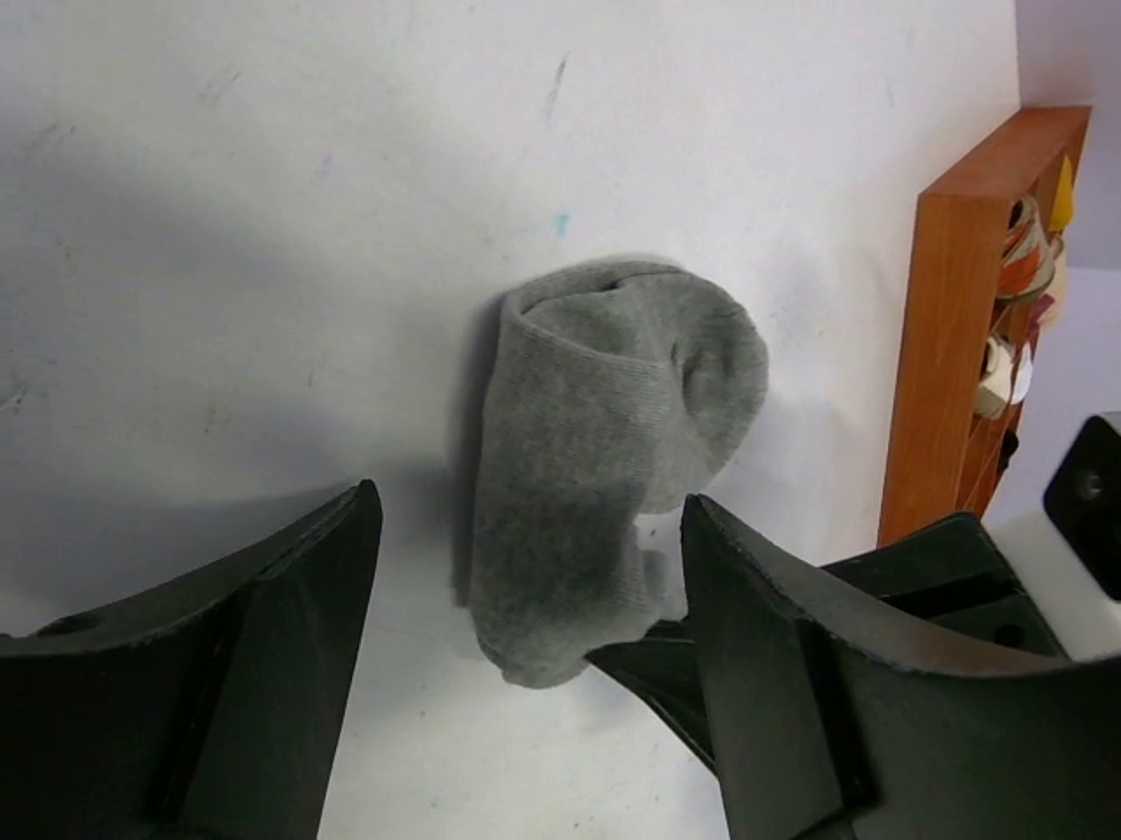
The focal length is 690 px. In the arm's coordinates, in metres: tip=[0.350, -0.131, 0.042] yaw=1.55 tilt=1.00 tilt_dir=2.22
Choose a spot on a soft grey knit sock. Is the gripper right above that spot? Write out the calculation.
Soft grey knit sock: at (627, 385)
Spot straight below the gripper: (431, 468)
Offset right in the image ≈ 0.026 m
Offset up in the image ≈ 0.023 m
Image right, in the arm's axes = (cos(yaw), sin(yaw)) = (cos(1.55), sin(1.55)) = (0.021, 1.000)
Image up, in the arm's axes = (-sin(yaw), cos(yaw)) = (-1.000, 0.021)
Move = offset right × image right + offset up × image up = 0.026 × (0.021, 1.000) + 0.023 × (-1.000, 0.021) = (-0.022, 0.026) m
Goal = tip + move = (0.350, -0.131) + (-0.022, 0.026) = (0.328, -0.105) m
Distance to move = √((-0.022)² + 0.026²) = 0.034 m
Lined up (within 0.02 m)? 0.034 ≥ 0.02, so no
